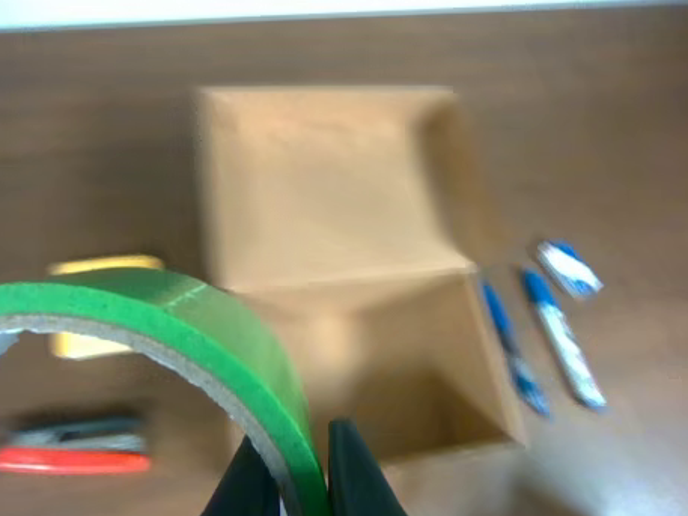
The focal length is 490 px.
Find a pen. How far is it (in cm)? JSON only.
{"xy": [560, 337], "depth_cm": 47.0}
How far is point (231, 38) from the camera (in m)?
0.538
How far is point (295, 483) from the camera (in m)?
0.071
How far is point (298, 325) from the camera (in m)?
0.438
